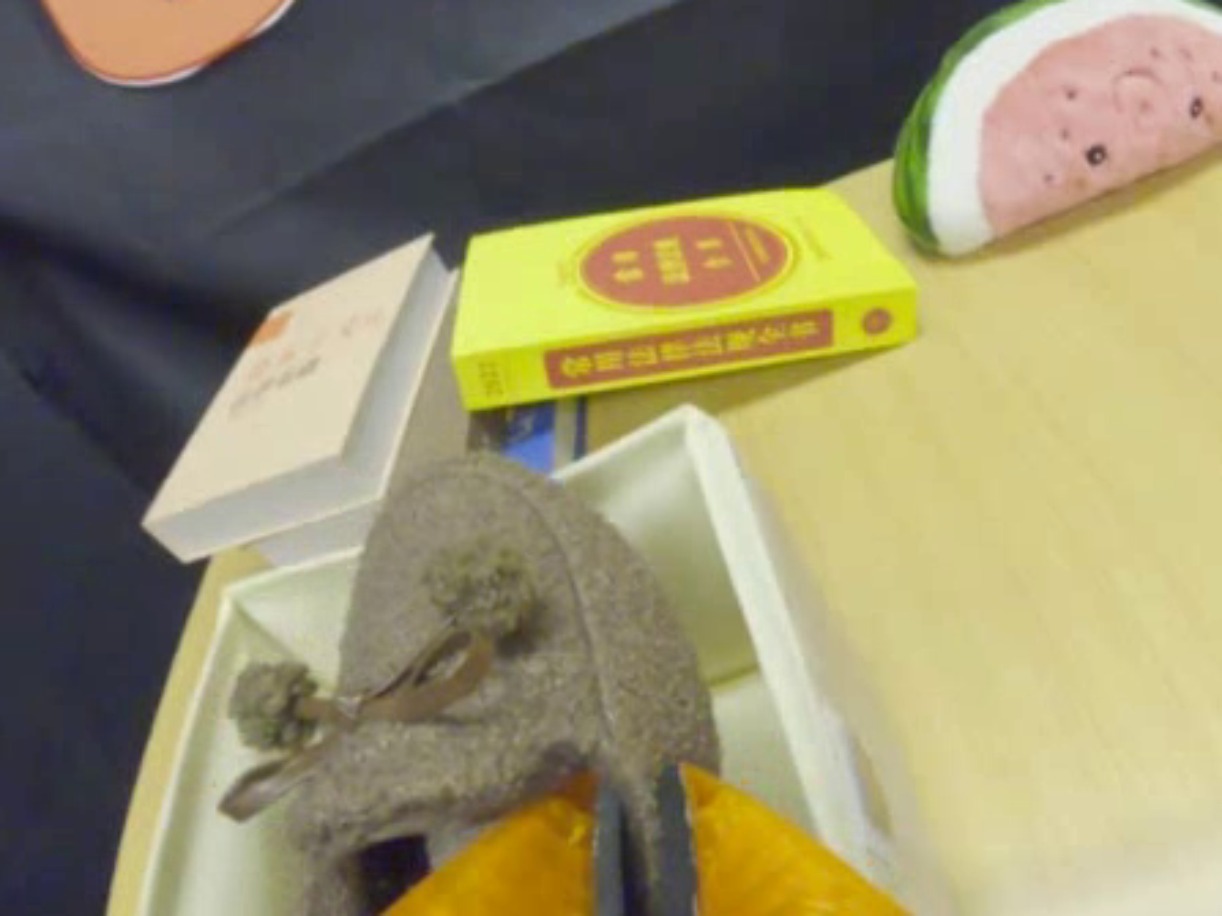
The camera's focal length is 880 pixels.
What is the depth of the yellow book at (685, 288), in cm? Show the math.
Actual size ≈ 27.2 cm
Edge pixels: (451, 325), (894, 257)
Size in pixels = √((894 - 451)² + (325 - 257)²) = 448 px
Distance = focal length · actual size / size in pixels = 880 · 27.2 / 448 = 53.4 cm
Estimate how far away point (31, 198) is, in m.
0.72
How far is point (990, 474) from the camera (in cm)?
40.3
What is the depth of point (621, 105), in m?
0.77
